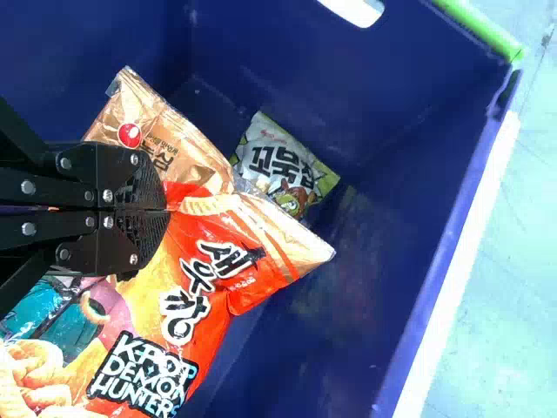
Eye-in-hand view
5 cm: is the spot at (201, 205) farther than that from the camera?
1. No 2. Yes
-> 2. Yes
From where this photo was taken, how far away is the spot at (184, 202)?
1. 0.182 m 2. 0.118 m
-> 2. 0.118 m
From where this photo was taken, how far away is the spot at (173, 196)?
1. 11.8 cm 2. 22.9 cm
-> 1. 11.8 cm
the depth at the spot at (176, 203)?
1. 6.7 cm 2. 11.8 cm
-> 2. 11.8 cm
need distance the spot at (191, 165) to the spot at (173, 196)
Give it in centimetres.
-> 1.2 cm
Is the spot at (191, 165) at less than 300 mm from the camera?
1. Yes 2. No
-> 1. Yes
